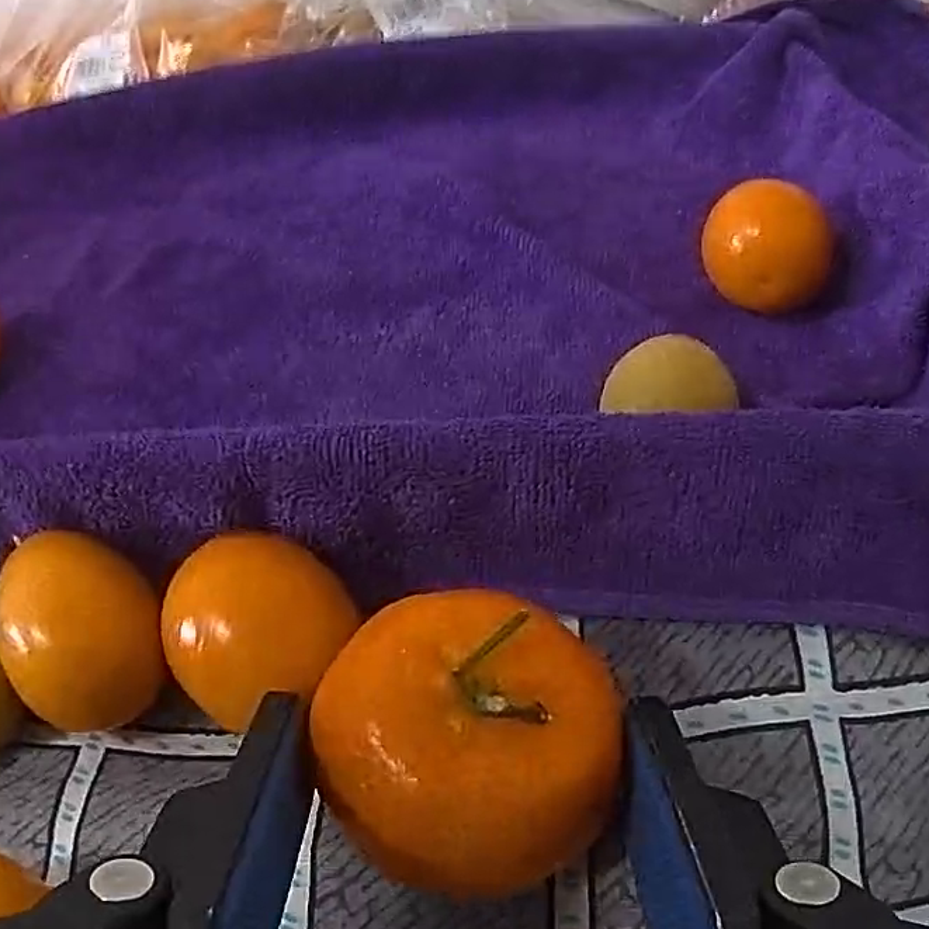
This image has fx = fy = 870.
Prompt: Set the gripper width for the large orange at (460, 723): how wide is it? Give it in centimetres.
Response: 3.9 cm

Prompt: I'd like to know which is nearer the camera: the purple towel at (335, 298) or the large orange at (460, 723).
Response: the large orange

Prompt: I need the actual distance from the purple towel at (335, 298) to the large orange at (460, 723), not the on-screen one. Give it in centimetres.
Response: 14.6 cm

